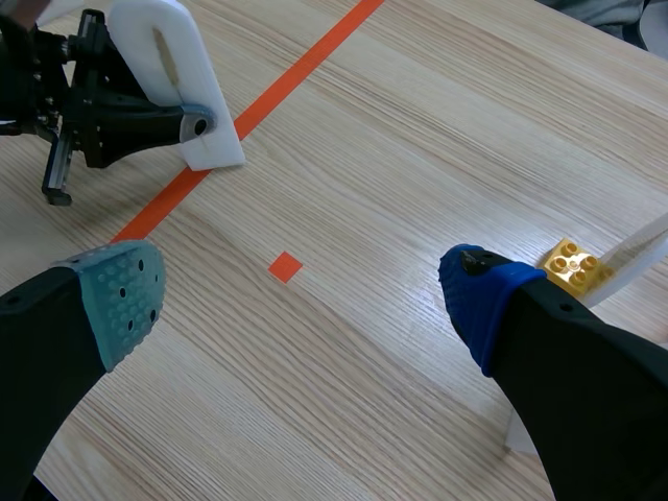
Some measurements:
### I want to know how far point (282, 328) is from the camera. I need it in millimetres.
300 mm

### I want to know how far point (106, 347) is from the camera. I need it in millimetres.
99 mm

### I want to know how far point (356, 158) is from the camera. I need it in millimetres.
357 mm

